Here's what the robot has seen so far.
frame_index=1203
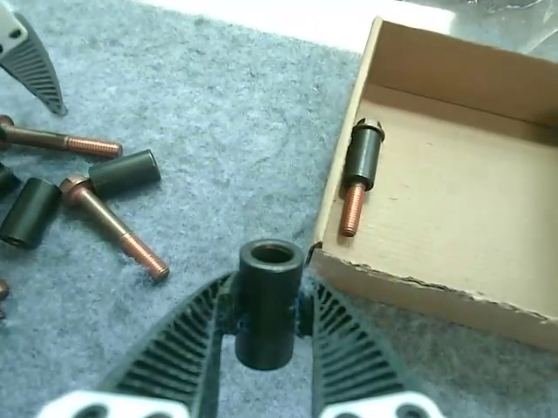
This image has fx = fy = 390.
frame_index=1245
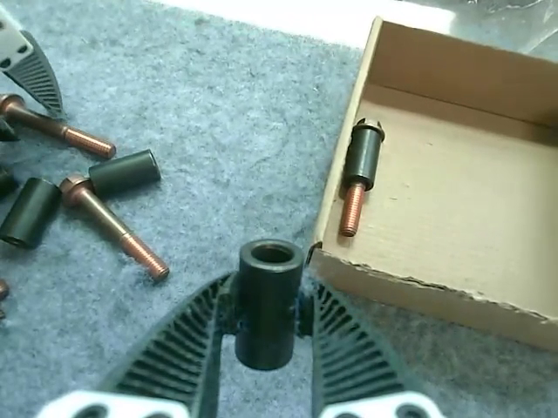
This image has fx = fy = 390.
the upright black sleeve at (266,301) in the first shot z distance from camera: 4.5 in.
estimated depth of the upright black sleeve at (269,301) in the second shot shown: 4.5 in.
